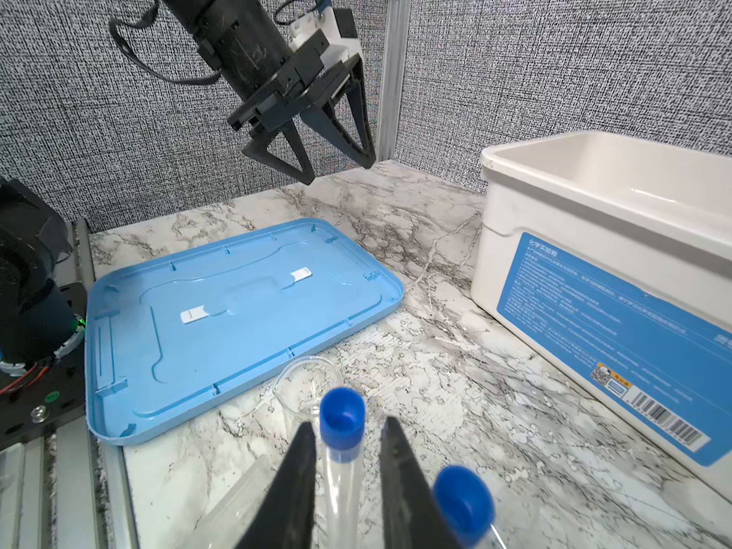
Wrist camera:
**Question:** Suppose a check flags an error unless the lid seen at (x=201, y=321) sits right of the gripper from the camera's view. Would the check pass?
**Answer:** no

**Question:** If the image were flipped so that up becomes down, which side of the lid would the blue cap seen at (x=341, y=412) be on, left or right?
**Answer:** right

